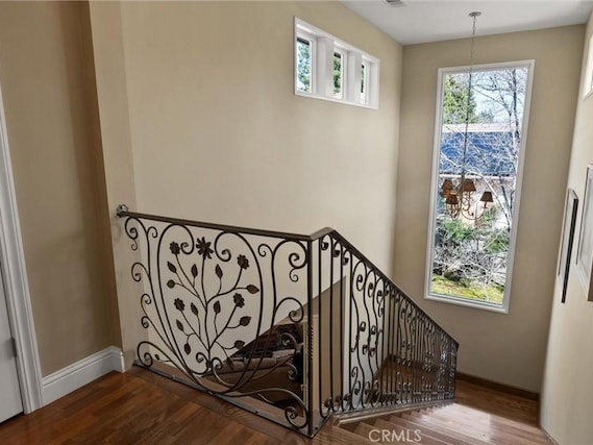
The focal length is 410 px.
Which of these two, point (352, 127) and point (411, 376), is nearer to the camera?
point (411, 376)

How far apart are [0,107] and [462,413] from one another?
4743 mm

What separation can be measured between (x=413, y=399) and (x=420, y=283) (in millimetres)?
2896

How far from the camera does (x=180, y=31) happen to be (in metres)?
2.59

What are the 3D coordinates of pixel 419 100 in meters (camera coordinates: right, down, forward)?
(1.83, -1.81, 6.06)

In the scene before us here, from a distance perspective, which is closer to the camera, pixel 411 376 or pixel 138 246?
pixel 138 246

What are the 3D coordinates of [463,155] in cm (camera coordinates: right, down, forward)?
(244, -97, 595)

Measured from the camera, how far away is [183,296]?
2793 millimetres

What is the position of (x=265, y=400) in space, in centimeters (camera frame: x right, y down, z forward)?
(-17, 98, 226)

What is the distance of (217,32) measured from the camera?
2.87 m

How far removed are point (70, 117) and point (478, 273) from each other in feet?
18.9

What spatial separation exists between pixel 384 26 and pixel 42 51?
421 centimetres

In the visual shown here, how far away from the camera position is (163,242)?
2644 mm

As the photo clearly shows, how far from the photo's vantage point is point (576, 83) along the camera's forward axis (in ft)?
16.5

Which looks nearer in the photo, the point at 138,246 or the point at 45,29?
the point at 45,29

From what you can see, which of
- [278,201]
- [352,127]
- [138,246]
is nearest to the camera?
[138,246]

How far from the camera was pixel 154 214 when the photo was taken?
8.37ft

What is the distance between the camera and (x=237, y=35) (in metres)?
3.04

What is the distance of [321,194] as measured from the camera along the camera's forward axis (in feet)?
14.2

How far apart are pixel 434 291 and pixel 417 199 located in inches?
58.9

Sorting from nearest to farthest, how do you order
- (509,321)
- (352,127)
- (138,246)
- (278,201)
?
(138,246) < (278,201) < (352,127) < (509,321)

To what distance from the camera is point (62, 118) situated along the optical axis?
2.07 meters

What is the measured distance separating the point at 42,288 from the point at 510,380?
6329 mm
